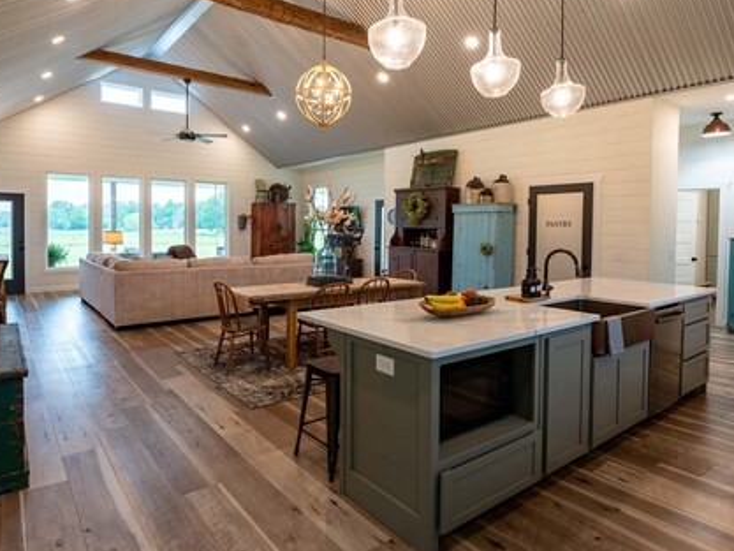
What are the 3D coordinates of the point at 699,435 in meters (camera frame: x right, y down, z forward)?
(2.29, 1.09, 3.60)

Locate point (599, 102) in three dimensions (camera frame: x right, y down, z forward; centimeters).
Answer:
(299, -226, 629)

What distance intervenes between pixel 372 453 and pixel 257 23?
7227 mm

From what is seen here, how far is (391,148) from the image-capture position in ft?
31.0

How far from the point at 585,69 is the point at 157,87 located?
9265 millimetres

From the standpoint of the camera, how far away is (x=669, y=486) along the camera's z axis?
115 inches

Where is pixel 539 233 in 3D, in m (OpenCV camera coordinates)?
(2.48, -0.65, 7.15)

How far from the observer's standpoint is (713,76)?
17.5 feet

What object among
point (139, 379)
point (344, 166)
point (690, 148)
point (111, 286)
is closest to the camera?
point (139, 379)

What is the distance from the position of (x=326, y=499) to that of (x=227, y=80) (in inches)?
344

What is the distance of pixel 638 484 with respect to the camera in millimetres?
2928

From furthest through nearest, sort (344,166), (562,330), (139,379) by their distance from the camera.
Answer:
(344,166) → (139,379) → (562,330)

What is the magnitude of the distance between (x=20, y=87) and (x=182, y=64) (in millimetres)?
3258

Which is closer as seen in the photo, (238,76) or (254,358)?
(254,358)

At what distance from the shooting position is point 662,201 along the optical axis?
6174 millimetres

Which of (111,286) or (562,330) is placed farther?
(111,286)

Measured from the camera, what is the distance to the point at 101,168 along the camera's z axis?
10.3m

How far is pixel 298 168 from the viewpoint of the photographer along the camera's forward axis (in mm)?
13099

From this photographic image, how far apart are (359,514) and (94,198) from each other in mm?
10220

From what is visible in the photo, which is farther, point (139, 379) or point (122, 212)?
point (122, 212)

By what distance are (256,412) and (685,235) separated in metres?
7.02

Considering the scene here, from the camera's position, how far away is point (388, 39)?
280 cm

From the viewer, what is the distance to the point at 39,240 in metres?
9.69
